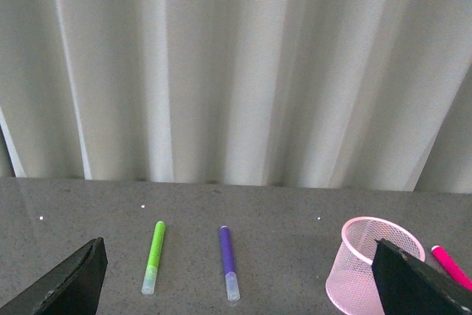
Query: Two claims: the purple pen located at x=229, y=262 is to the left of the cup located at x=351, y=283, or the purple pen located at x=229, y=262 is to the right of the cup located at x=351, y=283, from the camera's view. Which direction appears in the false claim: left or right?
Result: right
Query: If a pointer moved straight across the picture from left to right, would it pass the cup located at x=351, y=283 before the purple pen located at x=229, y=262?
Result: no
